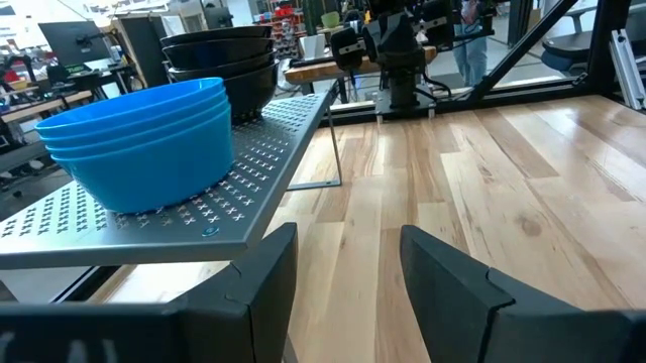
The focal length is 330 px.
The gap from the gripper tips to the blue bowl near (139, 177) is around 14.6 centimetres.
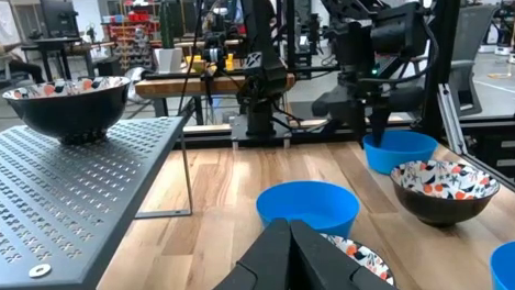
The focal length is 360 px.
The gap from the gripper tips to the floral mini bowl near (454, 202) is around 34.5 centimetres.
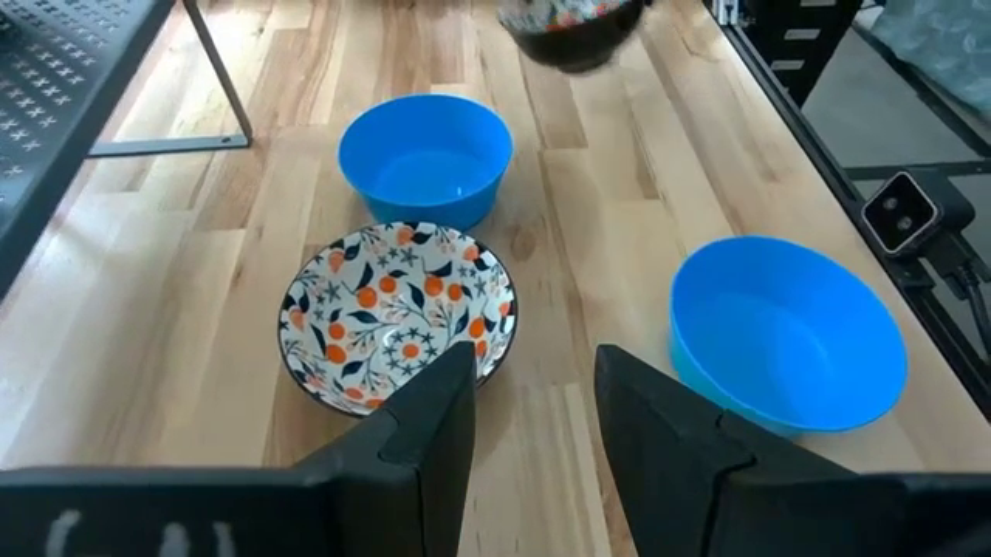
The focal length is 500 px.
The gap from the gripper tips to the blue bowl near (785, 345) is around 25.9 centimetres.
